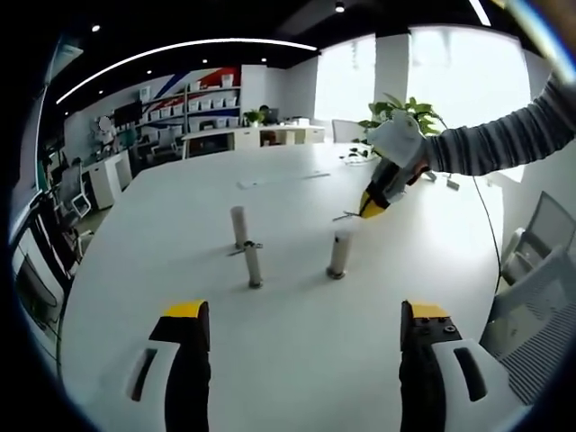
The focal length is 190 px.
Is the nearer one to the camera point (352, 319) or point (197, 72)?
point (352, 319)

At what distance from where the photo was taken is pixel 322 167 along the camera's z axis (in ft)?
2.25

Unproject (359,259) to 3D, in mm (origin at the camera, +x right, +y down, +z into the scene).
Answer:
(89, 59, 272)

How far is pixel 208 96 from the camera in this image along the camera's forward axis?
12.410ft

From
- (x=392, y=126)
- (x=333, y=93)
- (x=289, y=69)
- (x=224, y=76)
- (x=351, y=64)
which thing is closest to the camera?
(x=392, y=126)

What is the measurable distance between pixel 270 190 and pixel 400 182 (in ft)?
1.03

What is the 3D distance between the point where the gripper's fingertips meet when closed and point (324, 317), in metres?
0.09

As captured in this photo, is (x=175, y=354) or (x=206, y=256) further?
(x=206, y=256)

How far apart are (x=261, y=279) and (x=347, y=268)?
0.12m

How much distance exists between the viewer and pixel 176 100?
136.24 inches

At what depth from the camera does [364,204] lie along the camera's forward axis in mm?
338

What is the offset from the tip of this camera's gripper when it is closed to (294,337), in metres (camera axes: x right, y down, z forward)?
(-0.009, 0.060, 0.050)

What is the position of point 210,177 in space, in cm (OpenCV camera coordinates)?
(-29.7, -14.0, 57.3)

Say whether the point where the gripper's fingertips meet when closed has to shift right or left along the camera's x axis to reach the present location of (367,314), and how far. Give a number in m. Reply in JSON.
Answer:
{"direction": "right", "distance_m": 0.074}

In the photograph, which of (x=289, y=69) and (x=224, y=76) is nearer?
(x=224, y=76)

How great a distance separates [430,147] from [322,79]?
4.47m

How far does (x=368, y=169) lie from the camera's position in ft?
2.37

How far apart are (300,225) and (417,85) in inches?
111.44

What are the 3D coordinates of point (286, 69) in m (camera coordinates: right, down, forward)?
(-0.400, -4.535, 4.444)

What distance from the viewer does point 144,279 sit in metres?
0.20

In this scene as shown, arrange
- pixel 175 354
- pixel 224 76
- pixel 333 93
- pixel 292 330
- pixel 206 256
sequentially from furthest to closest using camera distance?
pixel 224 76, pixel 333 93, pixel 206 256, pixel 292 330, pixel 175 354

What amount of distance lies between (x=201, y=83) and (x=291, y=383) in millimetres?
5831

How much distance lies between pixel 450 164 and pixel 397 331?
250 mm

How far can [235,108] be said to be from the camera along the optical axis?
4.18 metres

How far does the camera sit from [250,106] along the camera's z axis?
175.84 inches

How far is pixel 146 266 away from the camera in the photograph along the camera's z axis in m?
0.22

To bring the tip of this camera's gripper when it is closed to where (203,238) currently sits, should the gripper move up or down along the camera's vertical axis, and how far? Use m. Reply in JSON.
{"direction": "up", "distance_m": 0.027}
